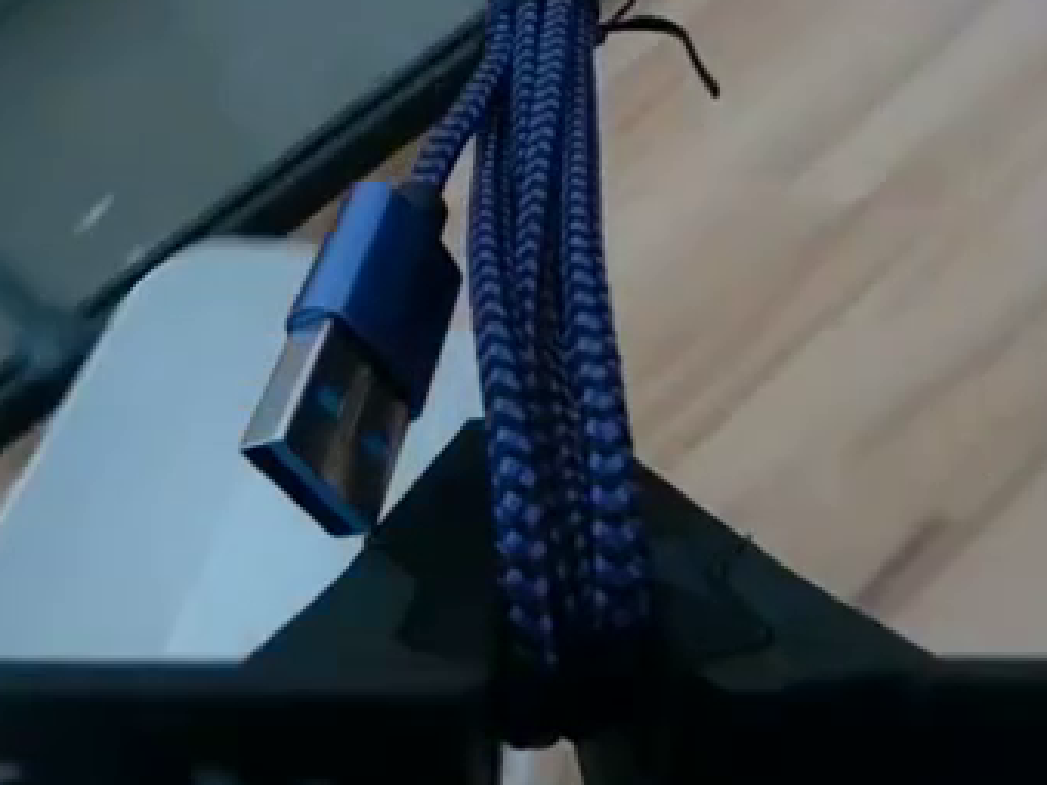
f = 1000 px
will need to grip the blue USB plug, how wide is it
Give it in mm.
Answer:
15 millimeters.
